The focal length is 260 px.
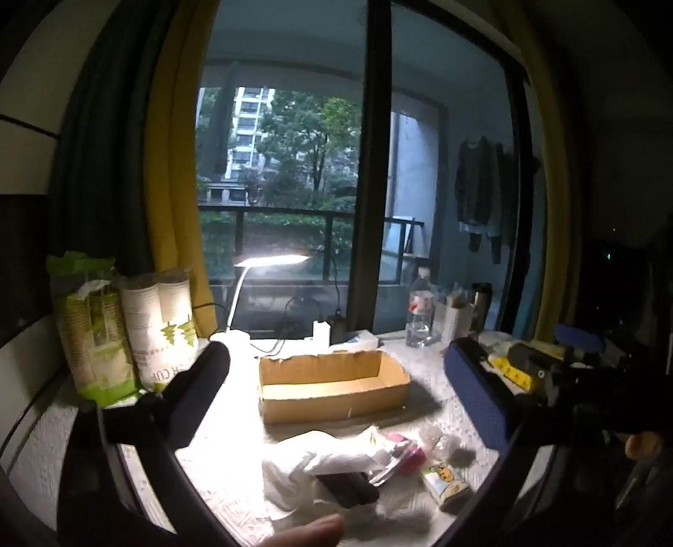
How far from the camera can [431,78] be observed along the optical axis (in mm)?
807

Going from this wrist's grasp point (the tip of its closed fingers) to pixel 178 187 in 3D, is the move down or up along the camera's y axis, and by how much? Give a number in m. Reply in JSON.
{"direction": "up", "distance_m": 0.212}

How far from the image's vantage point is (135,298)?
0.32 metres

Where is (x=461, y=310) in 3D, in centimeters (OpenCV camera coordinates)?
(36.2, 11.3, 66.6)

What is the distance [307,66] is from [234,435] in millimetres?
956

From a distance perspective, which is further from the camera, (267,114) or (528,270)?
(528,270)

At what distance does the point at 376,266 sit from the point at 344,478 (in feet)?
1.97

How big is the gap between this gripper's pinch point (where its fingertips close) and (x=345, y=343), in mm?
522

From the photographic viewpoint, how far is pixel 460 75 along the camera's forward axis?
0.86m

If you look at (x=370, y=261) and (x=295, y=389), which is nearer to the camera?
(x=295, y=389)

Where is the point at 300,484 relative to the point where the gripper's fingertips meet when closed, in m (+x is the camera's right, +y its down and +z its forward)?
(-0.038, 0.209, 0.087)

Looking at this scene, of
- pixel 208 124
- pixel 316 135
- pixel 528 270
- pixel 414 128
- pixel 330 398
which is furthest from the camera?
pixel 528 270

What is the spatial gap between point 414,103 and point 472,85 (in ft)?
1.54

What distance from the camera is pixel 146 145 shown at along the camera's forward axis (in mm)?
378

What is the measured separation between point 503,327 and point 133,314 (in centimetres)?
141.9

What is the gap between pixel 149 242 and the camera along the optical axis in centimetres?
45.3

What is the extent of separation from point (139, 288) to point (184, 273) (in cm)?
10.2

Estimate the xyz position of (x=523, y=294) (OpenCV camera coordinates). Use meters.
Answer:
(0.958, 0.120, 1.048)

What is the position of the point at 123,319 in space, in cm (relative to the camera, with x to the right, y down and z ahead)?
(-35.5, 8.2, 31.8)

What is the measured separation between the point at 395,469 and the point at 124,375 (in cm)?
45.6

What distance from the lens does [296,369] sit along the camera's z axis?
0.47 metres

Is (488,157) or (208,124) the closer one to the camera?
(208,124)

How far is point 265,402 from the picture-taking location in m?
0.34

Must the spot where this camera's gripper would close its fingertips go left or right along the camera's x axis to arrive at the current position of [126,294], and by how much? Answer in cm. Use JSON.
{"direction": "left", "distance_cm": 32.9}

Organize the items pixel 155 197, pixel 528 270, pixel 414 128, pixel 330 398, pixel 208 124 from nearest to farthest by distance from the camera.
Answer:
pixel 330 398 < pixel 155 197 < pixel 208 124 < pixel 414 128 < pixel 528 270

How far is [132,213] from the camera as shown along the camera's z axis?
0.41 m

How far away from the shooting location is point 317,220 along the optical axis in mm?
744
